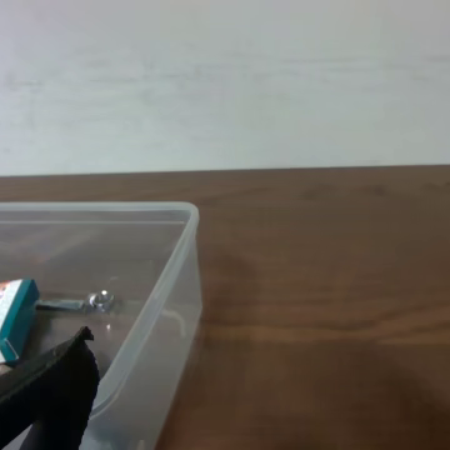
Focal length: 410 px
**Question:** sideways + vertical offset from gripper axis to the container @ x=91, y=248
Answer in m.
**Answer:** left 0.163 m / down 0.087 m

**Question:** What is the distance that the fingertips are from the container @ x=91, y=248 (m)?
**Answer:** 0.290 m

